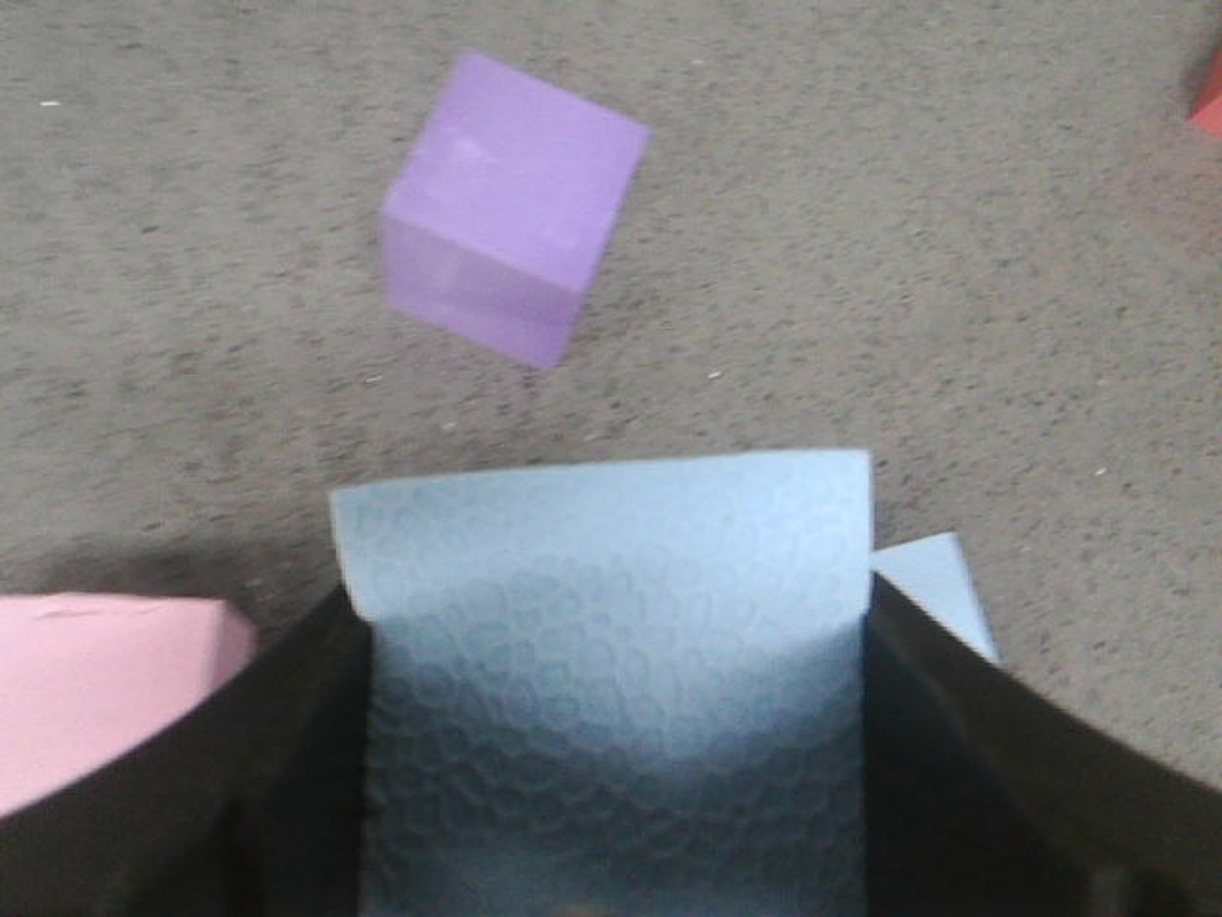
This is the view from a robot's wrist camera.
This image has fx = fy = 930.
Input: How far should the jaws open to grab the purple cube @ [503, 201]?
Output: About 5.8 cm.
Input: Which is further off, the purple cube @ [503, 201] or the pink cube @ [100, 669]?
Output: The purple cube.
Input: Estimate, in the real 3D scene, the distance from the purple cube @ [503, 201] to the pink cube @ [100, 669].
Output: About 15.0 cm.
